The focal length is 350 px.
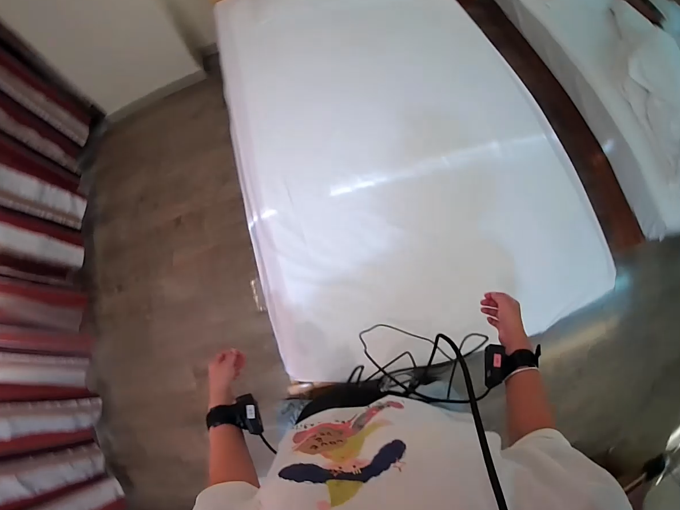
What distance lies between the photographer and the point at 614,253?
4.866 ft

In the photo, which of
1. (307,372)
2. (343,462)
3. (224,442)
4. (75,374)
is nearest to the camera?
(343,462)

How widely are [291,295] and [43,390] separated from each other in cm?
105.1

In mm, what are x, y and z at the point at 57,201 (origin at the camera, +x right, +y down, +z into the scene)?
(-1307, -297, 1232)

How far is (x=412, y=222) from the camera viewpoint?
1.036 metres

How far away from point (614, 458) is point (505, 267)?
1166mm

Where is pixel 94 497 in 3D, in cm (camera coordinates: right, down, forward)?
(-102.9, 99.0, 92.5)

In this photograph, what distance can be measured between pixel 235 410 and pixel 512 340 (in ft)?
1.609

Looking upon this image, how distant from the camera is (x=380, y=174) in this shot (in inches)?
42.57

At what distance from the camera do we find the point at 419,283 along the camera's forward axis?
977 millimetres

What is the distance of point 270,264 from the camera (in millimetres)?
1053

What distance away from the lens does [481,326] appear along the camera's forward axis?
93.9cm

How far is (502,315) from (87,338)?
172.5cm

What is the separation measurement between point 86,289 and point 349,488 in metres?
1.800

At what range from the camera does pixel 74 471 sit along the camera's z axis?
0.903 metres

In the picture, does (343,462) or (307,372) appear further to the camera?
(307,372)

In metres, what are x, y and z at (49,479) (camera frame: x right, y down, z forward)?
(-1.134, 0.842, 0.787)

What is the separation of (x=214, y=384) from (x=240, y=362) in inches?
3.17

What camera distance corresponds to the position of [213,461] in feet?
1.412

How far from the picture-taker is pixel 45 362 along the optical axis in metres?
0.964

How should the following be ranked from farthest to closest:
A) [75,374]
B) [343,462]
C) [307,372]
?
[75,374]
[307,372]
[343,462]

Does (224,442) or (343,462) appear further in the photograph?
(224,442)

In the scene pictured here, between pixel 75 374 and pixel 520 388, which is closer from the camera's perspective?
pixel 520 388
